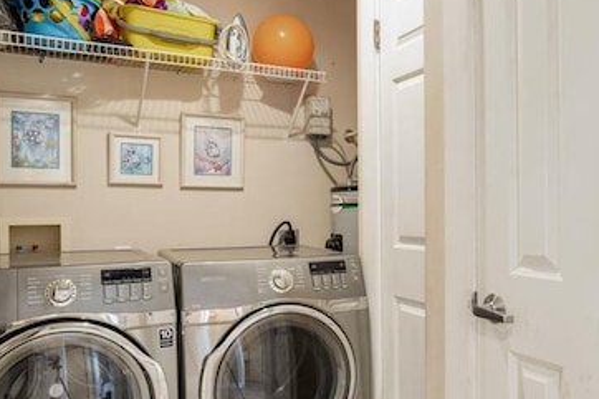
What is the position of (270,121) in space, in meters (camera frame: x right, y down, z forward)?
(-0.14, -0.40, 2.75)

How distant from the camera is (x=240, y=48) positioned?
239cm

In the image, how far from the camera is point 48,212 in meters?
2.34

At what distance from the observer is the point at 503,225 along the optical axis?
1.23 metres

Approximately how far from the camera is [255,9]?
2.76 m

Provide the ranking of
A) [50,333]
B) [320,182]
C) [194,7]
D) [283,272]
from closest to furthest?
[50,333], [283,272], [194,7], [320,182]

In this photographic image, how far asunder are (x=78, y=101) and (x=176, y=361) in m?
1.29

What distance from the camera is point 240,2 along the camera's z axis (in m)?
2.73

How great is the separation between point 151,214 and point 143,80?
0.62m

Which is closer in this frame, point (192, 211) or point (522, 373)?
point (522, 373)

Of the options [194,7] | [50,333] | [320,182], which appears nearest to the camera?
[50,333]

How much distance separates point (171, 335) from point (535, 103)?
4.30 feet

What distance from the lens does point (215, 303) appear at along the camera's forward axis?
183cm

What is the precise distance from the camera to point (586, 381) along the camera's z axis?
1006 millimetres

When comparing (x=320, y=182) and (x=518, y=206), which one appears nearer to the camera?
(x=518, y=206)

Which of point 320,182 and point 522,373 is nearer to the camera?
point 522,373

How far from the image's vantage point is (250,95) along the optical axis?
2.70 metres

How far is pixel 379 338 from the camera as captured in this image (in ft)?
6.74

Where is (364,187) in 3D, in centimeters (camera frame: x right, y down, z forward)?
(27, -5, 215)

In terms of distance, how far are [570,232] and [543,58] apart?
1.28 ft

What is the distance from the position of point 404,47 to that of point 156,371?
1.44m

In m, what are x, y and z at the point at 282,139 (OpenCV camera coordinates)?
(-0.08, -0.31, 2.77)

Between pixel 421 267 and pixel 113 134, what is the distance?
1.50 metres
